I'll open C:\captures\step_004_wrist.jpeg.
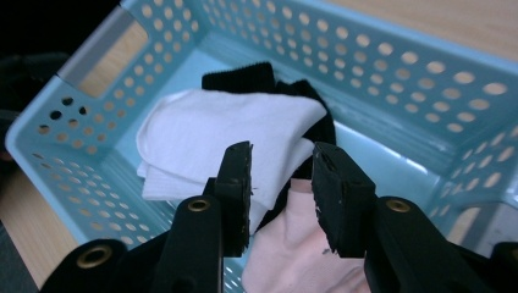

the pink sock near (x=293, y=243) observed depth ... 0.183m.
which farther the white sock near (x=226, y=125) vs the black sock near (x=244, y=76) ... The black sock.
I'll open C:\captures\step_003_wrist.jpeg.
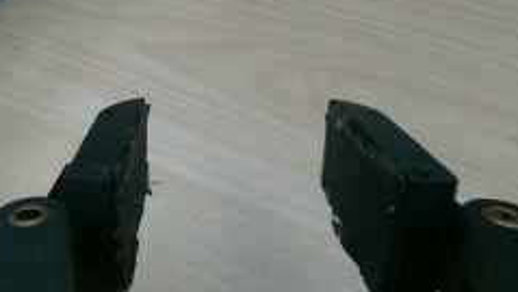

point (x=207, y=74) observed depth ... 0.201m.
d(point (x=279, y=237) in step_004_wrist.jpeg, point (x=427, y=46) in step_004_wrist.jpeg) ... 0.149m.
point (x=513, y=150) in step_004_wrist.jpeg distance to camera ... 0.123m.
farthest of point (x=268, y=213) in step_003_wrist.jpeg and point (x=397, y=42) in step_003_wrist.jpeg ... Point (x=397, y=42) in step_003_wrist.jpeg.
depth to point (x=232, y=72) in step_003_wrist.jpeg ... 0.203m.
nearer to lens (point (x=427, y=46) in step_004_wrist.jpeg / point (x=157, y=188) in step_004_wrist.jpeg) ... Point (x=427, y=46) in step_004_wrist.jpeg.
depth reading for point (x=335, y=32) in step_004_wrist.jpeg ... 0.179m.
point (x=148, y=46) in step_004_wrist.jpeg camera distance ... 0.254m.
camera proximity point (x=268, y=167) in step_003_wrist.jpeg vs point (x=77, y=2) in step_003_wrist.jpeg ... Point (x=268, y=167) in step_003_wrist.jpeg.
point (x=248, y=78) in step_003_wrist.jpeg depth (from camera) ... 0.203m.
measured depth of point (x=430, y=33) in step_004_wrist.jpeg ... 0.232m.
